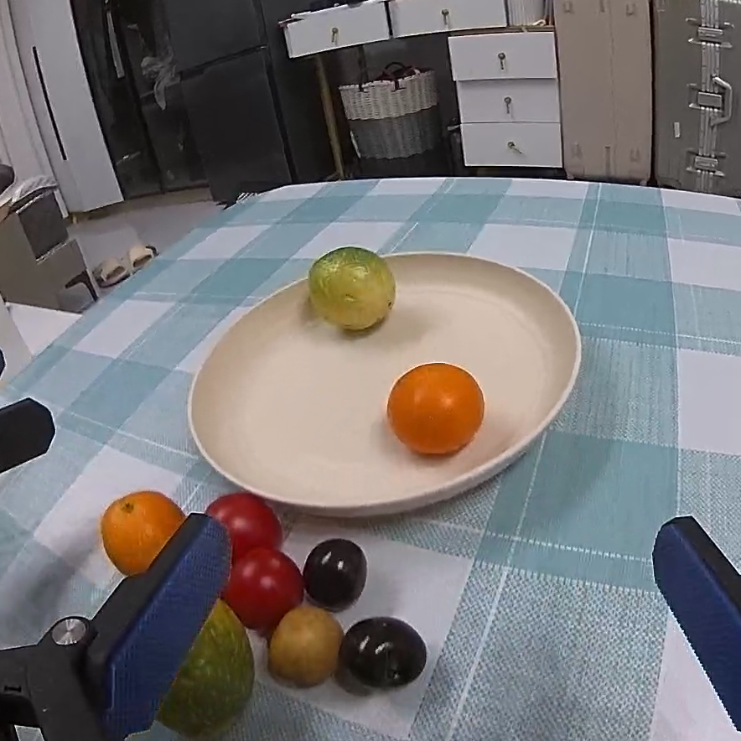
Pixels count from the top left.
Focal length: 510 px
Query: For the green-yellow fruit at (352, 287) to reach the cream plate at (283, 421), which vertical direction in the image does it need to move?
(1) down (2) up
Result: (1) down
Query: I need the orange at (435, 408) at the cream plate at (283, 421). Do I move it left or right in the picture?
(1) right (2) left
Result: (2) left
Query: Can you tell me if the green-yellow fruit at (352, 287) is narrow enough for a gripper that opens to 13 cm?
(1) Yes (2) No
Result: (1) Yes
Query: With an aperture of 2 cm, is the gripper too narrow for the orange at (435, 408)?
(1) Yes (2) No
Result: (1) Yes
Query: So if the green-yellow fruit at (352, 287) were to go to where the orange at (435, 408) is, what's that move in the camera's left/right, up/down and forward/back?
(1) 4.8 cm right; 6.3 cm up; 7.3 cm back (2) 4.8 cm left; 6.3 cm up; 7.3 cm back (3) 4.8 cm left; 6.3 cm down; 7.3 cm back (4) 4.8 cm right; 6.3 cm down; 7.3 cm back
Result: (4) 4.8 cm right; 6.3 cm down; 7.3 cm back
